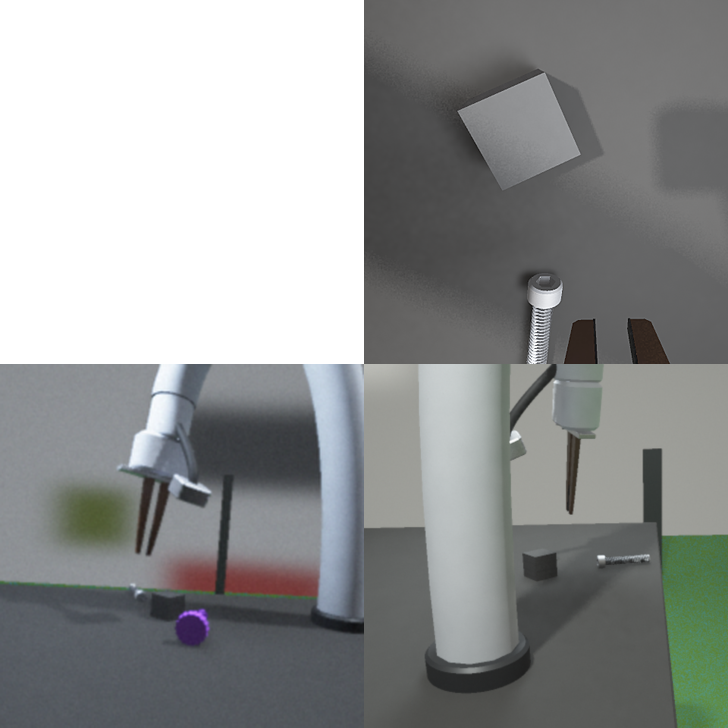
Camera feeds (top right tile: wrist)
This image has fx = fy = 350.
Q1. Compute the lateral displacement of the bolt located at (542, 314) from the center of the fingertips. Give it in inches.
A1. That's 1.2 in left.

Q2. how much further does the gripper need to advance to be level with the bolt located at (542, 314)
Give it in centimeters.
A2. Estimated 6.2 cm.

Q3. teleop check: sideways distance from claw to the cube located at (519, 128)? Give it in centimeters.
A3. For the cube located at (519, 128): 3.2 cm left.

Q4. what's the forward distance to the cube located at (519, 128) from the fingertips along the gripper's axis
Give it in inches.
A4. That'd be 1.9 in.

